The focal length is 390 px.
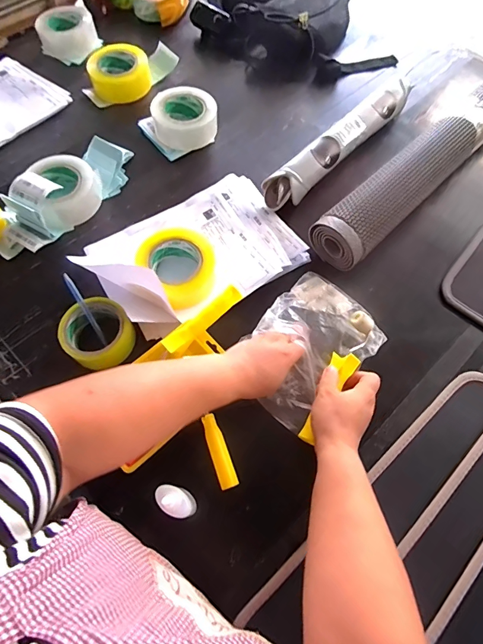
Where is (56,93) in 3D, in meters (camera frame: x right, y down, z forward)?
(-0.365, -0.450, 0.763)

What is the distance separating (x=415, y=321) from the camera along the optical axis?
2.042ft

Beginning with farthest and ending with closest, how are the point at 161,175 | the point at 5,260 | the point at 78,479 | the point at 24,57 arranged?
the point at 24,57
the point at 161,175
the point at 5,260
the point at 78,479

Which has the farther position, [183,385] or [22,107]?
[22,107]

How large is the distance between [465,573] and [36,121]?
0.993m

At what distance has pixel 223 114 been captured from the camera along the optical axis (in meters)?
0.781

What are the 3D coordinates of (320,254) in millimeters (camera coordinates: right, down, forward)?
(132, -113, 643)

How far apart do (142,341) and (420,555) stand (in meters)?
0.462

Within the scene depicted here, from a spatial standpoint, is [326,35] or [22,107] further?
[326,35]

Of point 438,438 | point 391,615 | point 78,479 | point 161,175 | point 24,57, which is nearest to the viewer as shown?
point 391,615

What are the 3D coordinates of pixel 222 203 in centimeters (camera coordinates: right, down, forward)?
(-3.3, -21.1, 68.6)

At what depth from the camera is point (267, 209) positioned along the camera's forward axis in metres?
0.688

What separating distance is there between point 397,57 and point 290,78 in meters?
0.245

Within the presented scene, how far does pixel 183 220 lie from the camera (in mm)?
670

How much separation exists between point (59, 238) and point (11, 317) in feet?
0.499

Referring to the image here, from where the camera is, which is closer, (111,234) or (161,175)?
(111,234)

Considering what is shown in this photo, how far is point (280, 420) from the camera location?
53.0 cm

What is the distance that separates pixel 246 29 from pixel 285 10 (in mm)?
88

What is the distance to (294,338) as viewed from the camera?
0.531m

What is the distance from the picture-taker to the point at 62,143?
0.754m

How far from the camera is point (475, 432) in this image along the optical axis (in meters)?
0.545

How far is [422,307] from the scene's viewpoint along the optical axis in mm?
630

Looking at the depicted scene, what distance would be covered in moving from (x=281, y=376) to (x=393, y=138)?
0.596 meters
